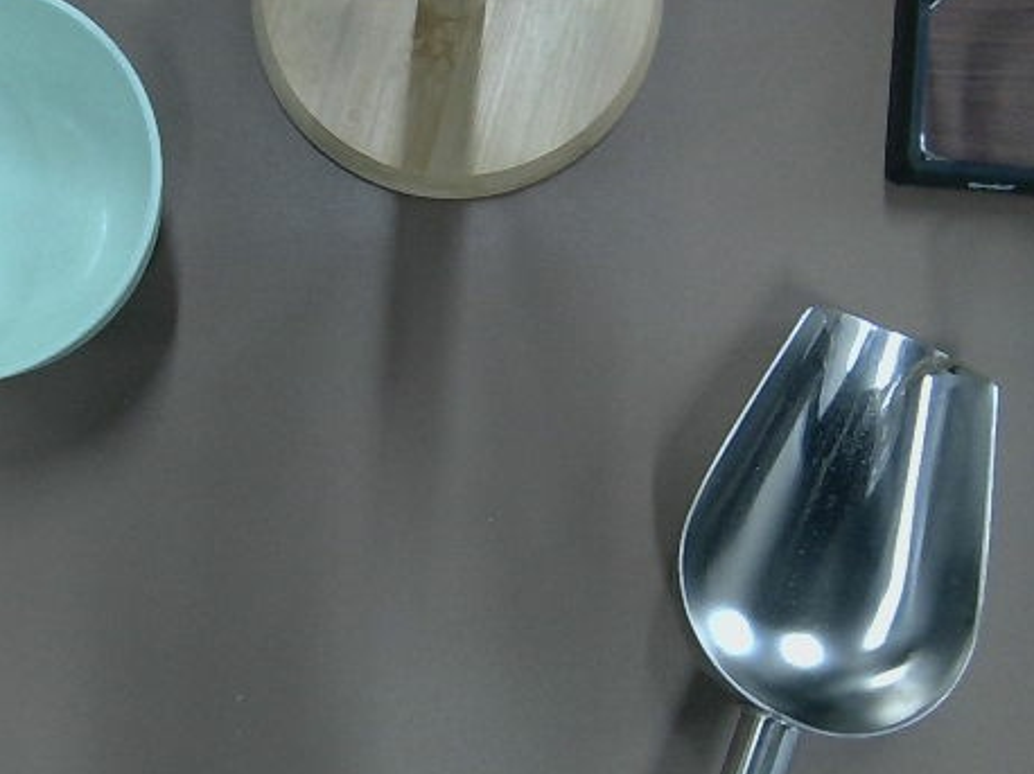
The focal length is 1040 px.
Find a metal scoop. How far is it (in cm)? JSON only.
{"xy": [838, 526], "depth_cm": 34.8}
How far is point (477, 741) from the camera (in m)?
0.373
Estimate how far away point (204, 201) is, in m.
0.392
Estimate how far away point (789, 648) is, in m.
0.339
